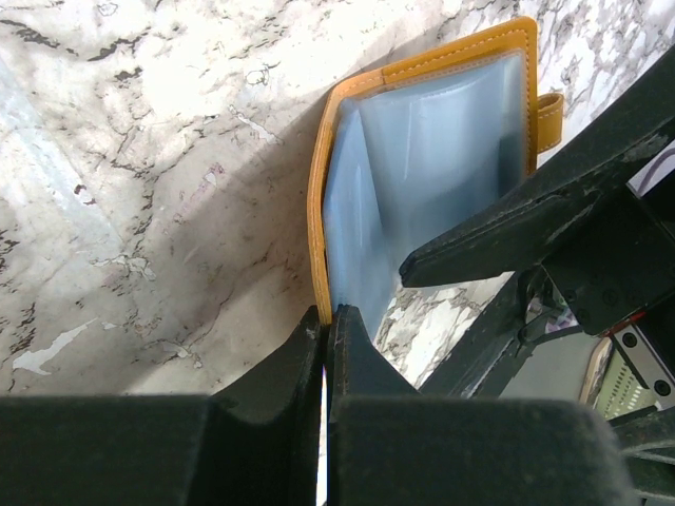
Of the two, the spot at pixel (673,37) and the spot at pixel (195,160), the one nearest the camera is the spot at pixel (195,160).
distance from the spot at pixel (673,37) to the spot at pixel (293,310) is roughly 56.8 cm
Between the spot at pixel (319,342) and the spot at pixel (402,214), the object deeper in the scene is the spot at pixel (402,214).
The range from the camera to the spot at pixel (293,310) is 18.4 cm.
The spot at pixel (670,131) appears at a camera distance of 14.3 cm.
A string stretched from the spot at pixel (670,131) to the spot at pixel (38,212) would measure 18.4 cm.
